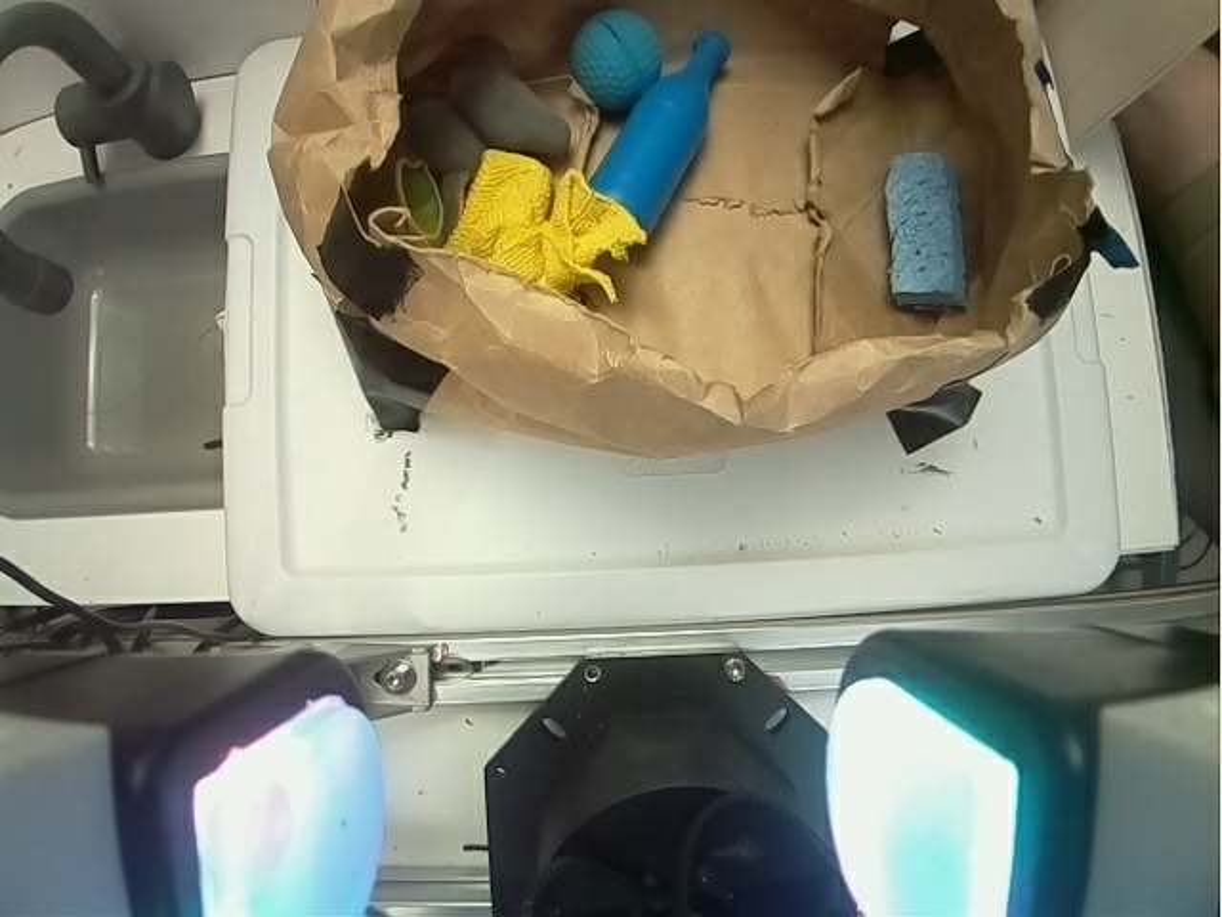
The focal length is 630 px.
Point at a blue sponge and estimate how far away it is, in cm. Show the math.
Location: (927, 230)
Edge pixels: (921, 151), (929, 308)
Span in pixels = √((929 - 921)² + (308 - 151)²) = 157 px
True span ≈ 6.8 cm
Distance from the camera = focal length × true span / span in pixels = 630 × 6.8 / 157 = 27.3 cm
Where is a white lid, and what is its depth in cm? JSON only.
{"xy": [669, 545], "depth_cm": 27.7}
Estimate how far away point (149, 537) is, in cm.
30.0
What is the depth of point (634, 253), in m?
0.280
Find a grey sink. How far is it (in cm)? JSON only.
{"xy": [115, 344], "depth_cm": 37.6}
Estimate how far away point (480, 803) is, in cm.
27.5
